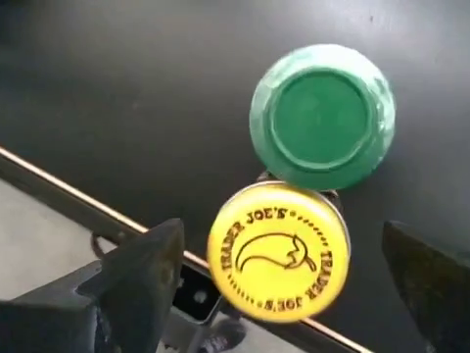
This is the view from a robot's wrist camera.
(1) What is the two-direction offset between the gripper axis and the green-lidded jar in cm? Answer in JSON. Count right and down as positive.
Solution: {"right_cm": 0.8, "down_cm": -4.5}
